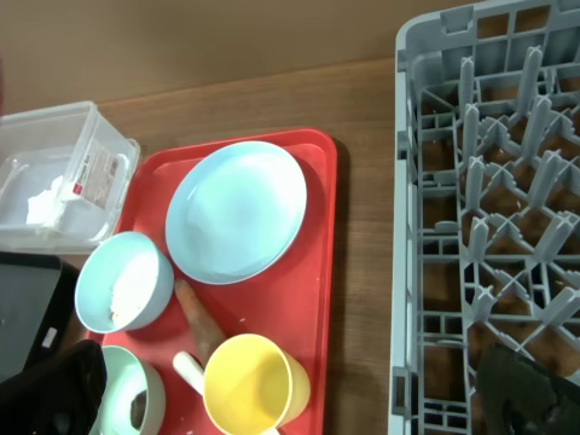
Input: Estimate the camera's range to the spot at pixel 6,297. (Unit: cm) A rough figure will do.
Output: 56
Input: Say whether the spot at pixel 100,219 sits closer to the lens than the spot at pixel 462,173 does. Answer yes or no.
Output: no
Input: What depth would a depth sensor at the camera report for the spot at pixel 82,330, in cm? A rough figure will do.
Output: 49
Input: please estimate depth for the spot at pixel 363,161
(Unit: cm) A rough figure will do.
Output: 45
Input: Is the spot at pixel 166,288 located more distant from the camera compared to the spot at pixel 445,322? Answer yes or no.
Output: yes
